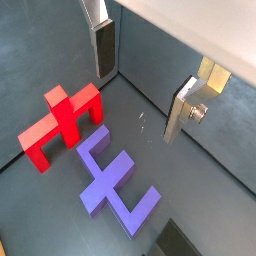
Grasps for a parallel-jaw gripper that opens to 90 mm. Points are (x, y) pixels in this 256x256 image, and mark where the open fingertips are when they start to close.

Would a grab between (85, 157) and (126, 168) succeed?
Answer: No

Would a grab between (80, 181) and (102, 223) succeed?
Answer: No

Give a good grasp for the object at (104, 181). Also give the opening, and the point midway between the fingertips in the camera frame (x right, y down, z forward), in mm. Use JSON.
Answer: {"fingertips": [[85, 222], [103, 167]], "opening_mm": 80, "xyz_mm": [-54, 87, 285]}

